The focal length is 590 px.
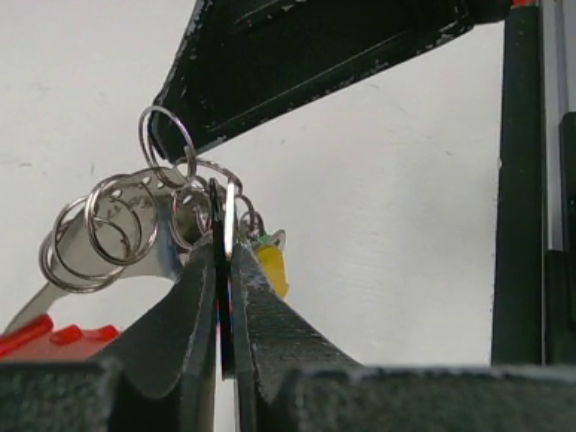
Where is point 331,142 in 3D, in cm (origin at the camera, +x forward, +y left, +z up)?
(51.6, -3.7, 6.5)

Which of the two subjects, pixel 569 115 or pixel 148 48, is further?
pixel 148 48

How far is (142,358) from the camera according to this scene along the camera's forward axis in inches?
3.10

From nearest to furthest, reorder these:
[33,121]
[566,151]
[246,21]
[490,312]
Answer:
[246,21] → [490,312] → [566,151] → [33,121]

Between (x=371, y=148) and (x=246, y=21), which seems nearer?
(x=246, y=21)

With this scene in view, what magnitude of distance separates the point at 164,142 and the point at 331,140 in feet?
1.240

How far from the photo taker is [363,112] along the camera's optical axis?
1.748 feet

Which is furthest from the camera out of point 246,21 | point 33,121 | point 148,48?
point 148,48

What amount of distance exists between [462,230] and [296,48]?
13.85 inches

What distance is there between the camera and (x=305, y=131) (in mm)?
524

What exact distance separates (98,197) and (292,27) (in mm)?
65

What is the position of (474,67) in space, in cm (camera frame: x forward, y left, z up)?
(55.8, -17.3, 13.9)

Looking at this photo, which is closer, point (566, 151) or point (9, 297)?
point (9, 297)

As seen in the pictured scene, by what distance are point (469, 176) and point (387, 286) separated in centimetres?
12.3

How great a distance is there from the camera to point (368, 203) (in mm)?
480

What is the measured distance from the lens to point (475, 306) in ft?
1.416

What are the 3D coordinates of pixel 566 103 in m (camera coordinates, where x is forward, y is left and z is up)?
(0.527, -0.241, 0.098)

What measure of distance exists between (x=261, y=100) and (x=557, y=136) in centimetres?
43.2

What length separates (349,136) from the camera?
51.9 centimetres

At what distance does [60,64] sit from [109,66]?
0.055 meters

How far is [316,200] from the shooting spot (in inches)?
19.05

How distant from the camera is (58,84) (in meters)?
0.573

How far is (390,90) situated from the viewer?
546 millimetres
